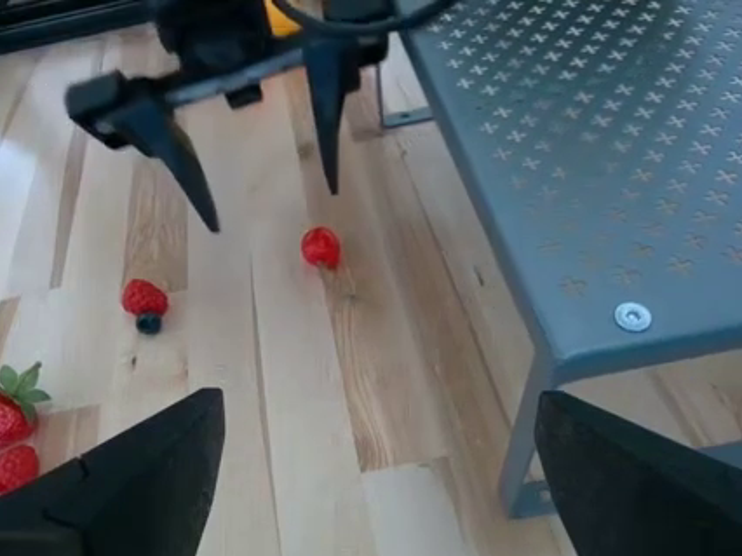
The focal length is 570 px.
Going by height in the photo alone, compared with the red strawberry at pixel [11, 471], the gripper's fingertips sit higher.
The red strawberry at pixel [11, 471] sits 25 cm from the gripper's fingertips.
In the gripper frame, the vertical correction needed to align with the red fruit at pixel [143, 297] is 6 cm down.
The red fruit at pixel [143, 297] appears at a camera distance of 35 cm.
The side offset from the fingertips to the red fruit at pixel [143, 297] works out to 13 cm left.
